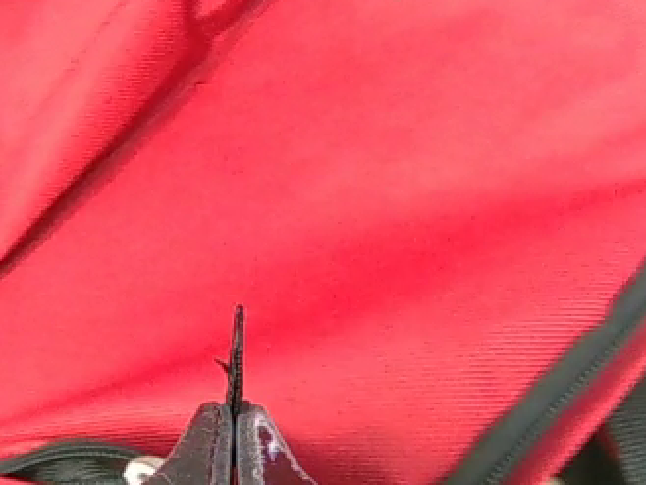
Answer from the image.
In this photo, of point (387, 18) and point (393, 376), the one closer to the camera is point (393, 376).
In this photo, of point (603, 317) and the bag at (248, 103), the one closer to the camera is point (603, 317).
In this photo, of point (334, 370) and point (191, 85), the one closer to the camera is point (334, 370).
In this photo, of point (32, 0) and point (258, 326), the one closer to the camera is point (258, 326).
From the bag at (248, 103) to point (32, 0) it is 3.9 inches.
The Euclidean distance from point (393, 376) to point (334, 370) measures 0.6 inches.
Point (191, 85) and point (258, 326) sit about 3.6 inches from each other.
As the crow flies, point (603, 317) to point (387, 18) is 4.6 inches.
